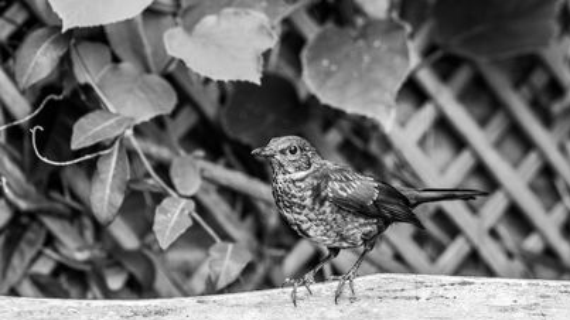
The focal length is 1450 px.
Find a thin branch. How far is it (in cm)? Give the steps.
Pixel: (167, 187)
Opposite edges: (126, 133), (217, 242)
Span in pixels = sqrt((217 - 126)^2 + (242 - 133)^2) = 142 px
True span: about 9.5 cm
Depth = focal length * true span / span in pixels = 1450 * 9.5 / 142 = 97.0 cm
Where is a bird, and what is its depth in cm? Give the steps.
Pixel: (340, 204)
Opposite edges: (252, 153), (487, 193)
Span in pixels = sqrt((487 - 252)^2 + (193 - 153)^2) = 238 px
True span: about 14.4 cm
Depth = focal length * true span / span in pixels = 1450 * 14.4 / 238 = 87.7 cm
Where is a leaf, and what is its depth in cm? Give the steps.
Pixel: (224, 44)
Opposite edges: (167, 48), (276, 40)
Span in pixels = sqrt((276 - 167)^2 + (48 - 40)^2) = 109 px
True span: about 7.1 cm
Depth = focal length * true span / span in pixels = 1450 * 7.1 / 109 = 94.4 cm
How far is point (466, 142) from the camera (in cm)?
115.6
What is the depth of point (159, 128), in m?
1.035
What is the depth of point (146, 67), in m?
0.995
